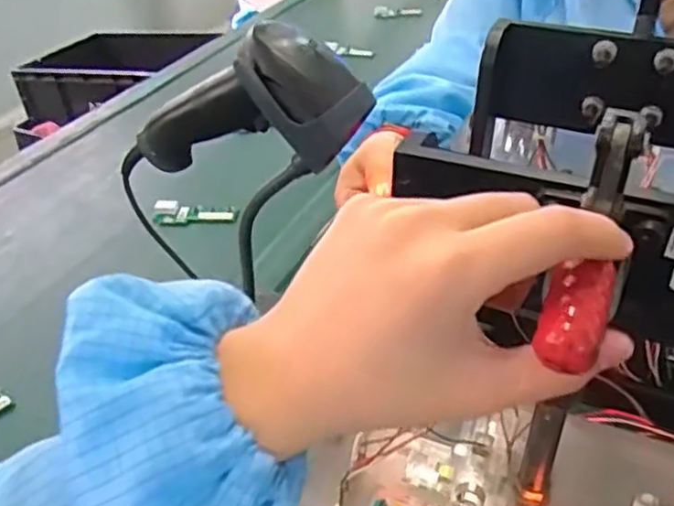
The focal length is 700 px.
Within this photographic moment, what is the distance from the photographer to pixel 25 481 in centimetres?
23.7

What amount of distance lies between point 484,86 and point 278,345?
335 millimetres

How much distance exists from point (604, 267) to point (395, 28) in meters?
1.23

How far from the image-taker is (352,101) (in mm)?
462

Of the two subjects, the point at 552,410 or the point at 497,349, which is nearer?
the point at 497,349

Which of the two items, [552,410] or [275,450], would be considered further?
[552,410]

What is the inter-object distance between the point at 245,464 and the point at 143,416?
3.7cm

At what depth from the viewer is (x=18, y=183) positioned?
0.92 meters

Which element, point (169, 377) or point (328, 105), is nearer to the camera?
point (169, 377)

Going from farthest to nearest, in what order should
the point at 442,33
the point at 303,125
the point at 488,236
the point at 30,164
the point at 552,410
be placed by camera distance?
the point at 30,164 > the point at 442,33 > the point at 303,125 > the point at 552,410 > the point at 488,236

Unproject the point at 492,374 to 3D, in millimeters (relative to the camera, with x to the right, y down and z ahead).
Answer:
(52, 41, 234)

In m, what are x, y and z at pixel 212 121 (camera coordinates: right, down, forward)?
(-0.090, -0.095, 0.506)

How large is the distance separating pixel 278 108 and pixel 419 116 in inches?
8.84

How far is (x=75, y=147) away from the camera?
3.219 feet

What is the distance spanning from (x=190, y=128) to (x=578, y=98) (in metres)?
0.29

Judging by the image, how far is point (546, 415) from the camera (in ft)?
1.14

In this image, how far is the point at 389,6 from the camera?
1.48 m

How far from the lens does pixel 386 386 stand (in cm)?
23.9

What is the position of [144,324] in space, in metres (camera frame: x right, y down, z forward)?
(-0.065, 0.024, 0.236)

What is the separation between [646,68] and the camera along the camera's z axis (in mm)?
501

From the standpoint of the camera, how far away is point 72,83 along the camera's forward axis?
1.99 meters

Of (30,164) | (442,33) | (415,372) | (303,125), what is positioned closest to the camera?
(415,372)

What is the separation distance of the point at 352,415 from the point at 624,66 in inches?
15.07
